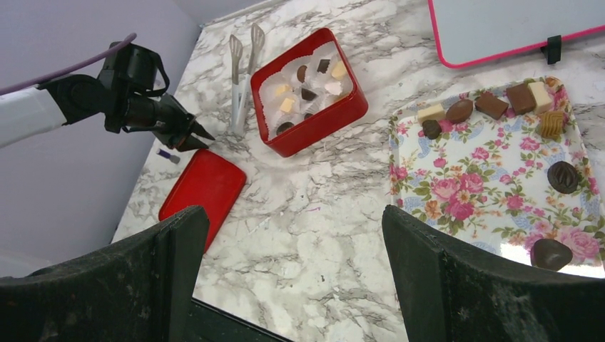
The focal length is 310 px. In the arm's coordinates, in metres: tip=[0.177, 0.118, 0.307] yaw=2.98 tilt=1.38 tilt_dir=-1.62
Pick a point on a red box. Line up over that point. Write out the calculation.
Red box: at (349, 108)
Where the gripper would land: (421, 284)
Error right in the image ~ -0.057 m
Error up in the image ~ 0.264 m
Image right, in the arm's axes = (cos(yaw), sin(yaw)) = (cos(2.98), sin(2.98)) = (-0.987, 0.161)
Image up, in the arm's axes = (-sin(yaw), cos(yaw)) = (-0.161, -0.987)
Move = error right * image right + error up * image up = -0.057 * (-0.987, 0.161) + 0.264 * (-0.161, -0.987) = (0.014, -0.270) m
Goal = tip + move = (0.177, 0.118) + (0.014, -0.270) = (0.191, -0.152) m
Length of the move = sqrt(0.014**2 + (-0.270)**2) = 0.270 m
Lined up before moving (within 0.02 m)? 0.270 >= 0.02, so no
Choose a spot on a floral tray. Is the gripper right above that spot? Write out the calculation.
Floral tray: at (471, 185)
Where the gripper would land: (421, 284)
Error right in the image ~ 0.082 m
Error up in the image ~ 0.112 m
Image right, in the arm's axes = (cos(yaw), sin(yaw)) = (cos(2.98), sin(2.98)) = (-0.987, 0.161)
Image up, in the arm's axes = (-sin(yaw), cos(yaw)) = (-0.161, -0.987)
Move = error right * image right + error up * image up = 0.082 * (-0.987, 0.161) + 0.112 * (-0.161, -0.987) = (-0.099, -0.097) m
Goal = tip + move = (0.177, 0.118) + (-0.099, -0.097) = (0.078, 0.021) m
Length of the move = sqrt((-0.099)**2 + (-0.097)**2) = 0.139 m
Lined up (within 0.02 m)? 0.139 >= 0.02, so no
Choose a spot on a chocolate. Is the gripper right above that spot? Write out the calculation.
Chocolate: at (563, 176)
Where the gripper would land: (421, 284)
Error right in the image ~ 0.171 m
Error up in the image ~ 0.097 m
Image right, in the arm's axes = (cos(yaw), sin(yaw)) = (cos(2.98), sin(2.98)) = (-0.987, 0.161)
Image up, in the arm's axes = (-sin(yaw), cos(yaw)) = (-0.161, -0.987)
Move = error right * image right + error up * image up = 0.171 * (-0.987, 0.161) + 0.097 * (-0.161, -0.987) = (-0.184, -0.068) m
Goal = tip + move = (0.177, 0.118) + (-0.184, -0.068) = (-0.007, 0.050) m
Length of the move = sqrt((-0.184)**2 + (-0.068)**2) = 0.196 m
Lined up (within 0.02 m)? 0.196 >= 0.02, so no
